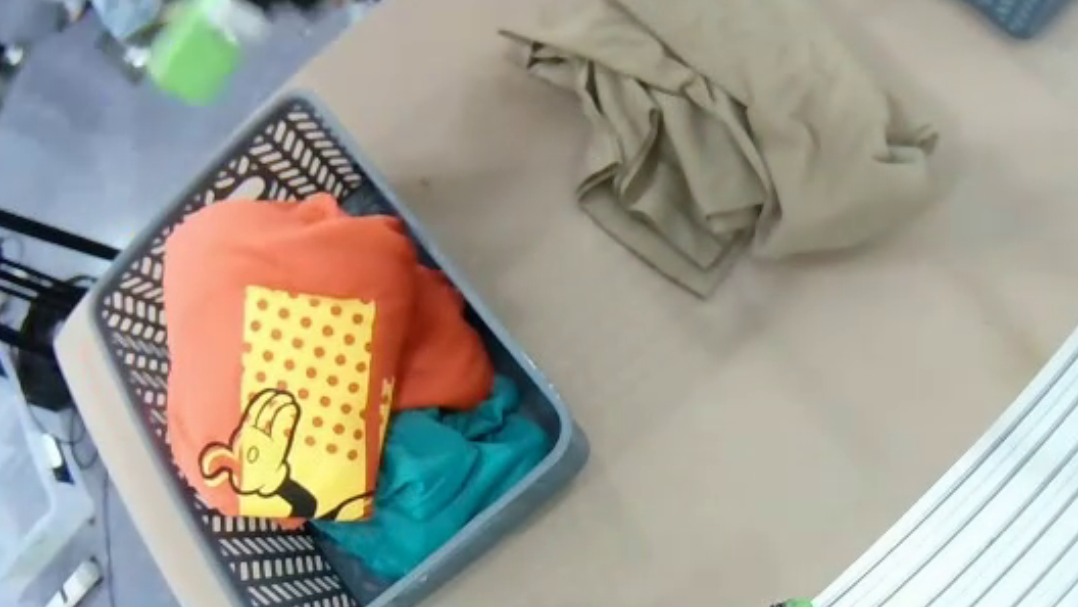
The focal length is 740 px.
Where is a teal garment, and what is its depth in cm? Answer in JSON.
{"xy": [448, 491], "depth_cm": 44.4}
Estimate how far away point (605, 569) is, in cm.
47.7
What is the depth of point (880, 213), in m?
0.421
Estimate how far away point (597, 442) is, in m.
0.490
